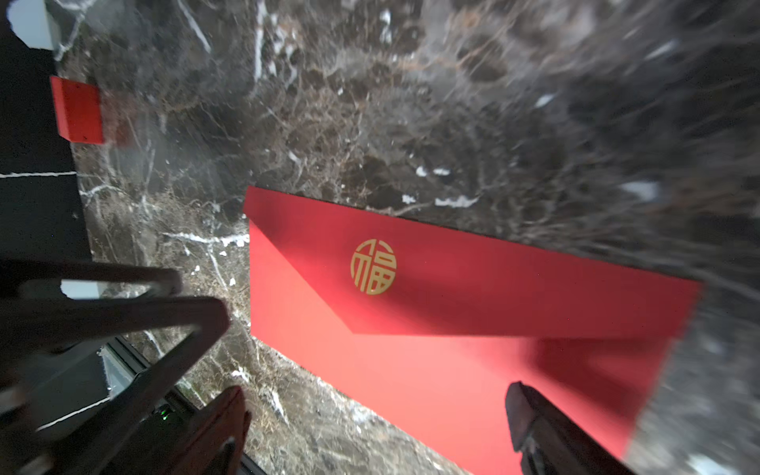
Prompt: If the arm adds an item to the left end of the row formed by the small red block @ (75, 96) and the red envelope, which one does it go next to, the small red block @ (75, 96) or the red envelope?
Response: The small red block.

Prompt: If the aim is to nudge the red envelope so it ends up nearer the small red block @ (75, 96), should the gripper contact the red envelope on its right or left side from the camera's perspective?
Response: Right.

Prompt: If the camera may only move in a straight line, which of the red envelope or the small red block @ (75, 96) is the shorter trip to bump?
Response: The red envelope.

